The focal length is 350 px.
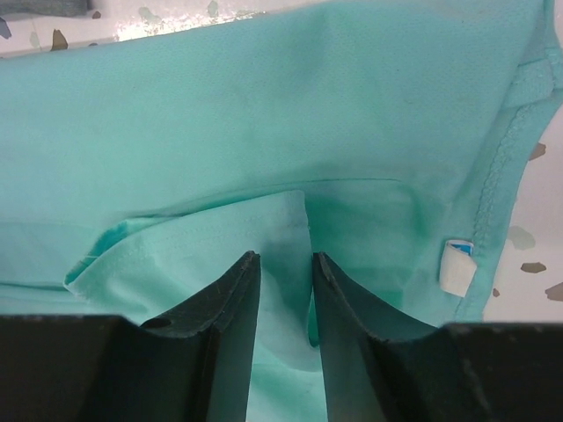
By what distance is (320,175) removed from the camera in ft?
0.557

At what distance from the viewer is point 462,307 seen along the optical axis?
18.2 cm

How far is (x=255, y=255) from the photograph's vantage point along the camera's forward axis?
0.137 metres

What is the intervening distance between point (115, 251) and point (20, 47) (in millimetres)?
119

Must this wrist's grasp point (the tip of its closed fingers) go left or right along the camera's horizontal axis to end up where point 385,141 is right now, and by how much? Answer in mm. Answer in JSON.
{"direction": "right", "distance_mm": 45}

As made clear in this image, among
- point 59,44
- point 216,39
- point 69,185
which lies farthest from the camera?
point 69,185

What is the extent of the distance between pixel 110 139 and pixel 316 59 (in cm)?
12.0

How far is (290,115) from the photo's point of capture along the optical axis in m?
0.161

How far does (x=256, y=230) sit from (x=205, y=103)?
0.068m

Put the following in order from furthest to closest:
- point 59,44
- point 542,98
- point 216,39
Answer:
point 59,44 → point 216,39 → point 542,98

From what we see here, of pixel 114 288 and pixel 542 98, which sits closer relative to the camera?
pixel 542 98

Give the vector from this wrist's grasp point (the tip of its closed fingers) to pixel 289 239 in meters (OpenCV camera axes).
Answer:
(0.002, -0.008, 0.006)

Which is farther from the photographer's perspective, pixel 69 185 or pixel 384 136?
pixel 69 185

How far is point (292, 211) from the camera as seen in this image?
0.500ft

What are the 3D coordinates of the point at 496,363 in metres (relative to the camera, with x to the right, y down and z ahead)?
(0.019, 0.013, 0.031)

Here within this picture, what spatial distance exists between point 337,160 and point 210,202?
0.242ft

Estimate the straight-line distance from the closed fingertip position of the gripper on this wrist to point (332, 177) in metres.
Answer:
0.048

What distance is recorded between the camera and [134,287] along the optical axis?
0.190 m

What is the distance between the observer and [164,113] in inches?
6.93

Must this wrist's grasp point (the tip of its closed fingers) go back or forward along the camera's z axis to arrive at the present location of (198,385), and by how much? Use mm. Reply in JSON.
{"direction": "back", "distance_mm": 92}

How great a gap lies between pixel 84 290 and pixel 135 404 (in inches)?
6.66

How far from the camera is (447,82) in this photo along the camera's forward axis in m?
0.141

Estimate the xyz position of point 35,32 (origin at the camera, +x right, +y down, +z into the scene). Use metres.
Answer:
(-0.129, -0.094, 0.175)

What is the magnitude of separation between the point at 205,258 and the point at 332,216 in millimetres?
68

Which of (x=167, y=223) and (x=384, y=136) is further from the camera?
(x=167, y=223)

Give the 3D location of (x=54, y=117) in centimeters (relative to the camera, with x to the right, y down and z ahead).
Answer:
(-13.2, -5.6, 19.2)

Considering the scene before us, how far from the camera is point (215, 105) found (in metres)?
0.168
